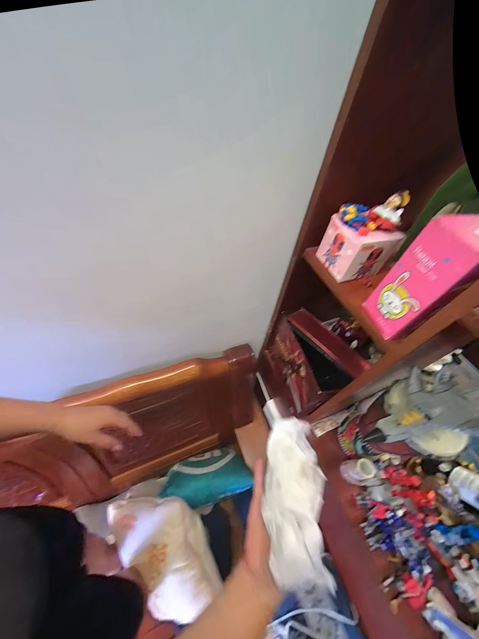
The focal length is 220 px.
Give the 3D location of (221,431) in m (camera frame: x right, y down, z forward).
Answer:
(-0.077, 0.486, 0.972)

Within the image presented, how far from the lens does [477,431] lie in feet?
1.191

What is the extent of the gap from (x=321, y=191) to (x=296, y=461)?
1.497 feet

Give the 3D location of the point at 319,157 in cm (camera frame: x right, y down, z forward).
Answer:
(13.1, -26.5, 36.5)

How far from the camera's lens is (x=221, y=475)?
0.824 metres

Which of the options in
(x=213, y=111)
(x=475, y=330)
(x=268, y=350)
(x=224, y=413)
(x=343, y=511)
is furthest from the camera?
(x=224, y=413)

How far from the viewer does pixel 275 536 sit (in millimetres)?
261

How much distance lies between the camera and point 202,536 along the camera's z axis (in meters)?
0.747

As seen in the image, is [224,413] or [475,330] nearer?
[475,330]

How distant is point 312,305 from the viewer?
0.699 meters

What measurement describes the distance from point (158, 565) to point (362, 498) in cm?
60.4

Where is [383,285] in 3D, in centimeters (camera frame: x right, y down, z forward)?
(23.2, -5.4, 36.0)

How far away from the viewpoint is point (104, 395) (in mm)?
599

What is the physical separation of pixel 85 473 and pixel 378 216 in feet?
3.762

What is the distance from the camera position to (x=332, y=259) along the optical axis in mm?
438

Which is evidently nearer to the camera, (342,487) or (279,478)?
(279,478)

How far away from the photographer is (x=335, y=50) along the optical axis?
0.244m

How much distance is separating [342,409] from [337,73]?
2.505 ft

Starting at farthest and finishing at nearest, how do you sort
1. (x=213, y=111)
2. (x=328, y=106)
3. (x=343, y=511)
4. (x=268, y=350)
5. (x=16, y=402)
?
(x=268, y=350), (x=343, y=511), (x=16, y=402), (x=328, y=106), (x=213, y=111)

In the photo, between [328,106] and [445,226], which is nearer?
[445,226]

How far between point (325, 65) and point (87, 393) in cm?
77.2

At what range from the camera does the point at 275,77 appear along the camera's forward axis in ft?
0.659

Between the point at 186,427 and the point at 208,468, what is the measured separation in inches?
6.72
